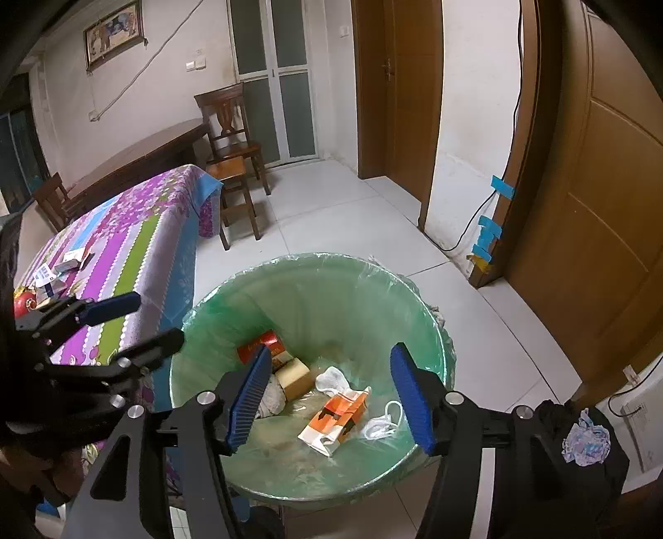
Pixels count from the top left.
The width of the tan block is 1.7 inches.
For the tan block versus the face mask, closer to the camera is the face mask.
